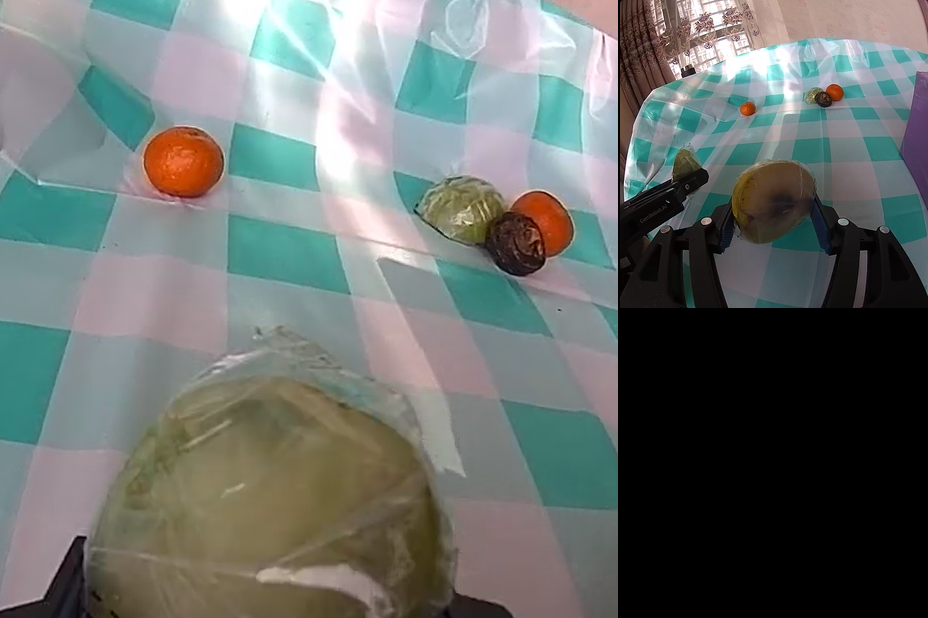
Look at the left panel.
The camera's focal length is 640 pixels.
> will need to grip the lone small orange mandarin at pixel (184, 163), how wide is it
4.2 cm
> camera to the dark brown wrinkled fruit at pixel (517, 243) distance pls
33.4 cm
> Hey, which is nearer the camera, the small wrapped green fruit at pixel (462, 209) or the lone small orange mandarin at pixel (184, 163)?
the lone small orange mandarin
